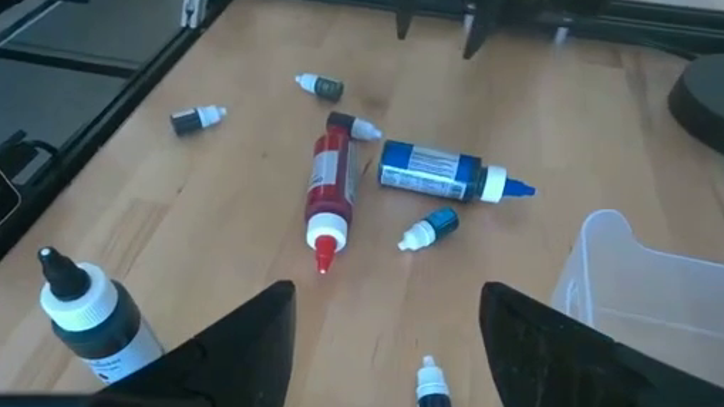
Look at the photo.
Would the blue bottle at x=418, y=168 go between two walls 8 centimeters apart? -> yes
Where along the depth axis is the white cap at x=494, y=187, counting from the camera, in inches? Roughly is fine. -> 14 inches
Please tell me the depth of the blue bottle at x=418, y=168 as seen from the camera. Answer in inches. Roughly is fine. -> 14 inches
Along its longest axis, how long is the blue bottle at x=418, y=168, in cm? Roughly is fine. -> 12 centimeters
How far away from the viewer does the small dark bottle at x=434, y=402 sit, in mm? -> 249 millimeters
